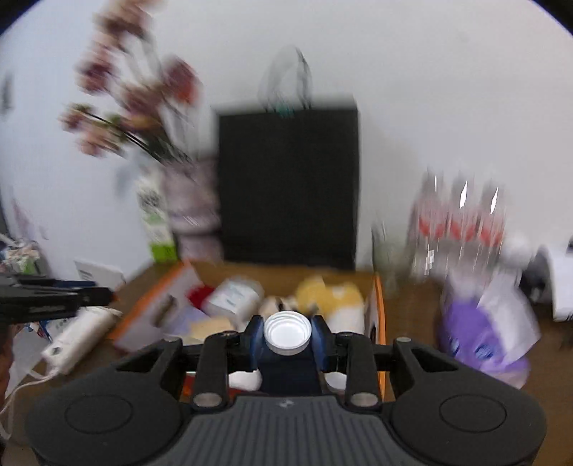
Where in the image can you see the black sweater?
There isn't a black sweater in this view.
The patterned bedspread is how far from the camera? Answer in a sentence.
I don't see the patterned bedspread anywhere in the frame.
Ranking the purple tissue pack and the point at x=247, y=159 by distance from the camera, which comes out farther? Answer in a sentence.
The farther one is the point at x=247, y=159.
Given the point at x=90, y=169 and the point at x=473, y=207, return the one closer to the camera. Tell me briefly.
the point at x=473, y=207
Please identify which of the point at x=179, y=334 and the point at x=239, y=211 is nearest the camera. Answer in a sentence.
Pretty sure it's the point at x=179, y=334.
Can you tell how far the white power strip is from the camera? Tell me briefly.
32.5 centimetres from the camera.
